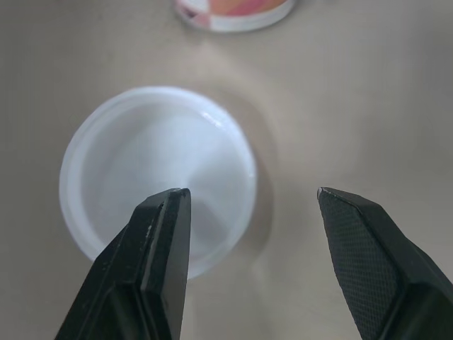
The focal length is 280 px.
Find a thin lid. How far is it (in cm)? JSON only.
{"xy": [135, 151], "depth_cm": 10.5}
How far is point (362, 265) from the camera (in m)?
0.071
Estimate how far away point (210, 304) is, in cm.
9.4
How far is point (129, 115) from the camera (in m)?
0.105
